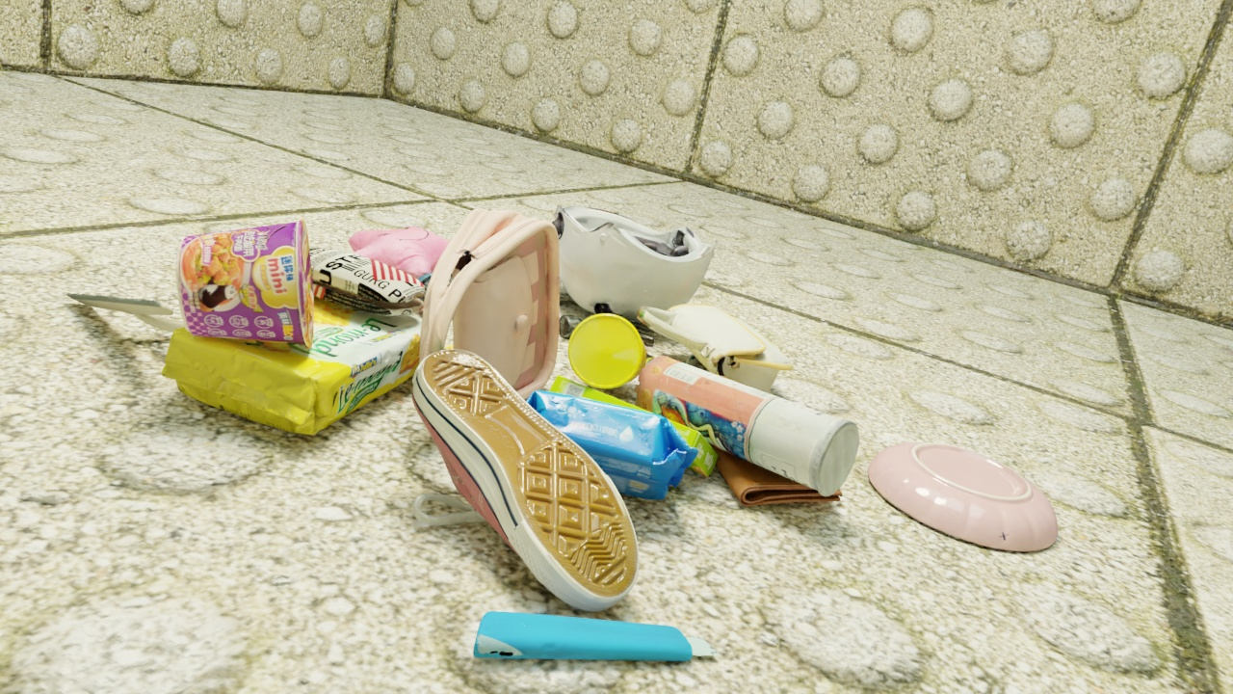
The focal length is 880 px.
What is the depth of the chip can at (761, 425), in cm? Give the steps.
Edges: (642, 371), (853, 466)
Actual span across the line of sight ≈ 22.1 cm
Apparent span = √((853 - 642)² + (466 - 371)²) = 231 px
Depth = focal length · actual span / apparent span = 880 · 22.1 / 231 = 84.2 cm
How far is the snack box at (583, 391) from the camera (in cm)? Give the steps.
Edges: (559, 376), (716, 464)
Actual span across the line of sight ≈ 17.3 cm
Apparent span = √((716 - 559)² + (464 - 376)²) = 180 px
Depth = focal length · actual span / apparent span = 880 · 17.3 / 180 = 84.6 cm
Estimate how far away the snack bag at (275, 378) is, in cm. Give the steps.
Edges: (171, 334), (411, 375)
Actual span across the line of sight ≈ 23.3 cm
Apparent span = √((411 - 171)² + (375 - 334)²) = 243 px
Depth = focal length · actual span / apparent span = 880 · 23.3 / 243 = 84.4 cm
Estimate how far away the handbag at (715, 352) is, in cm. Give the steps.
Edges: (650, 307), (769, 392)
Actual span across the line of sight ≈ 18.3 cm
Apparent span = √((769 - 650)² + (392 - 307)²) = 146 px
Depth = focal length · actual span / apparent span = 880 · 18.3 / 146 = 110.3 cm
